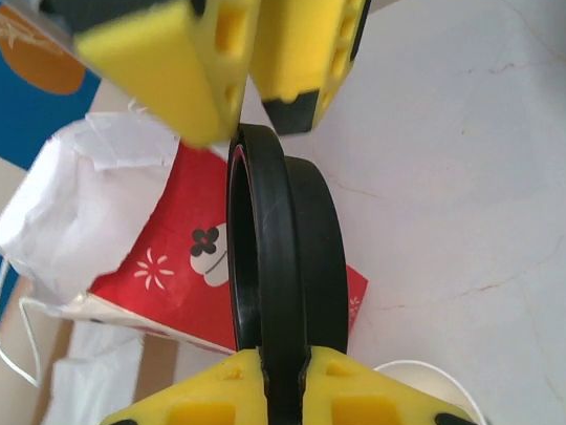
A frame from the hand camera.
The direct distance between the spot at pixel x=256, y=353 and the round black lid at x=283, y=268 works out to 2 centimeters.
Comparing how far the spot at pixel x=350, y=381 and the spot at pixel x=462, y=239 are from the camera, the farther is the spot at pixel x=462, y=239.
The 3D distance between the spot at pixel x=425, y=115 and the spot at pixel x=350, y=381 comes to 44 centimeters.
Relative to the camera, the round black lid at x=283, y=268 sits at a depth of 8 centimeters.
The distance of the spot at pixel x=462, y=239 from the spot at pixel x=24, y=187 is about 40 centimeters.
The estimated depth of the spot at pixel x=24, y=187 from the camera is 36 centimeters.
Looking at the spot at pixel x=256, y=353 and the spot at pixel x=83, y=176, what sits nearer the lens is the spot at pixel x=256, y=353.
